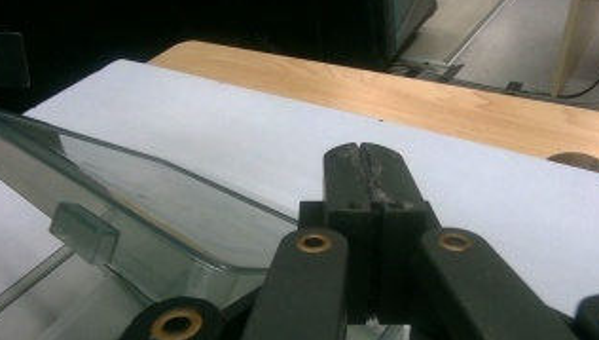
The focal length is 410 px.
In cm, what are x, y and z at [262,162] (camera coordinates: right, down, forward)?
(-3.0, -0.6, 34.6)

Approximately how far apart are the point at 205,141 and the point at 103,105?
0.172 m

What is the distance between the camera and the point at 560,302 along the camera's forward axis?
205 mm

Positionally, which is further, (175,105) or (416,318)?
(175,105)

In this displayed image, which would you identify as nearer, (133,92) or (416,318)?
(416,318)

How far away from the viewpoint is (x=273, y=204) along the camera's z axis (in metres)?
0.306

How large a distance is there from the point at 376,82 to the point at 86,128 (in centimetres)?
31.1

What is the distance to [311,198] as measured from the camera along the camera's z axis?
30.1 centimetres

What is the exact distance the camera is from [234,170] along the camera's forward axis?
34.6 cm

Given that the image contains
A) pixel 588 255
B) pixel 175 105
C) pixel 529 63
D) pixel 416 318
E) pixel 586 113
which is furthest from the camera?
pixel 529 63

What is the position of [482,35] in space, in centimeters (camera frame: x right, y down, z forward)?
(85.5, -62.9, 188.8)

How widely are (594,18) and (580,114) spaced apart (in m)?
1.578

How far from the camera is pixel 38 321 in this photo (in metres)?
0.221

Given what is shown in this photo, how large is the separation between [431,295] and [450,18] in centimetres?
228.8

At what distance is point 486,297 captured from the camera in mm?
59

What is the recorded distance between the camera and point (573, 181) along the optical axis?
26.1 centimetres

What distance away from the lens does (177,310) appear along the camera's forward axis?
0.062m
